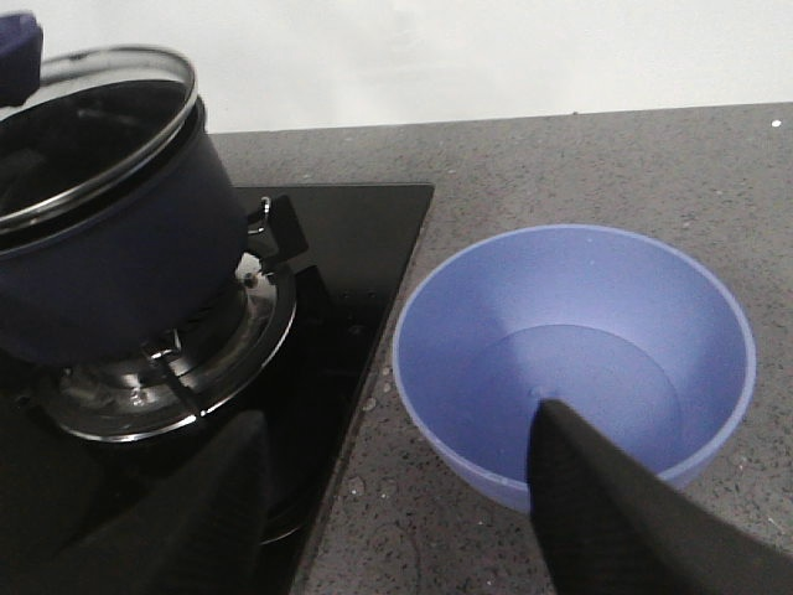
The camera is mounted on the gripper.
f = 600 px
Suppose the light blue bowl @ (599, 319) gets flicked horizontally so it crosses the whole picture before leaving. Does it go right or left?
Left.
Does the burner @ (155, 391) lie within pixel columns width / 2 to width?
No.
